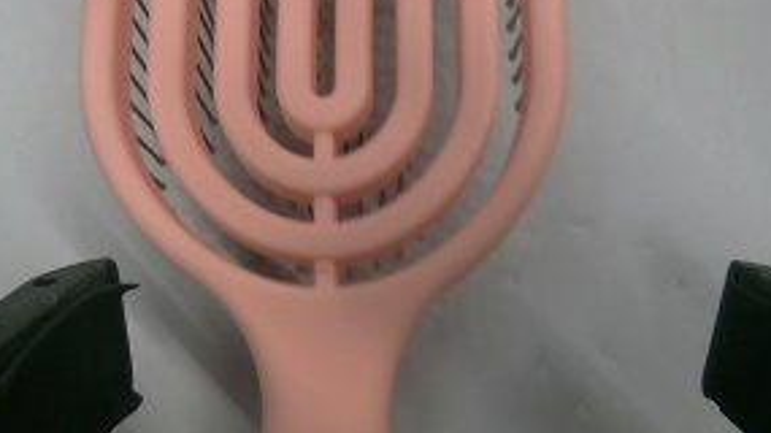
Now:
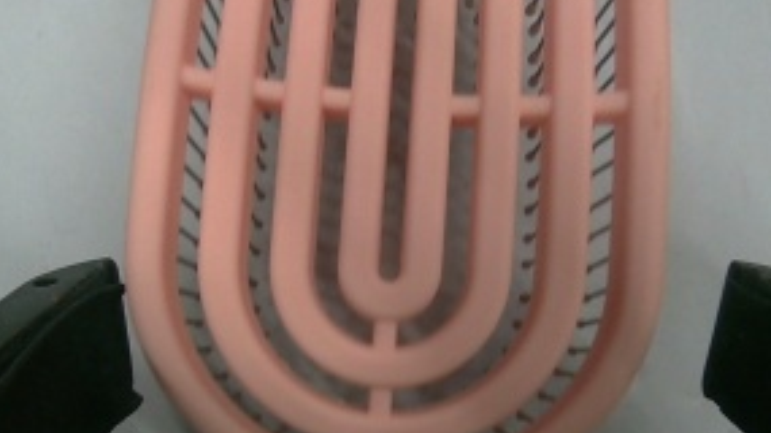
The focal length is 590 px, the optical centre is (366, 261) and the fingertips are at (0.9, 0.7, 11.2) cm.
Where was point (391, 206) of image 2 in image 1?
[324, 38]
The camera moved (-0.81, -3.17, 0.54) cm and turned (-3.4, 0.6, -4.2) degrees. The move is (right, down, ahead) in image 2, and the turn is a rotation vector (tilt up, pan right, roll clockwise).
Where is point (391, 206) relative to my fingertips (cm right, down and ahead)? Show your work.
Same point in image 1: (324, 38)
Lens distortion: small
Without the rotation = (324, 38) rotated by (3.4, -0.6, 4.2) degrees = (335, -6)
Disparity in y = -6 - 206 = -212 px
Pixels from centre = -6 - 261 = -267 px
Depth = (focal length * move down - pixels from centre * move ahead) / disparity = (590 * (-3.17) - (-267) * 0.54) / (-212) = (-1870.3 - (-144.18)) / (-212) = -1726.12 / (-212) = 8.1 cm
Right of the camera = (x - centre x) * depth / focal length = (391 - 366) * 8.1 / 590 = 0.3 cm
Down from the camera = (y - centre y) * depth / focal length = (206 - 261) * 8.1 / 590 = -0.8 cm
From the fingertips = (right, down, depth) - fingertips = (0.3, -0.8, 8.1) - (0.9, 0.7, 11.2) = (-0.6, -1.5, -3.1) cm
Would closing now pinch that exact spot? no
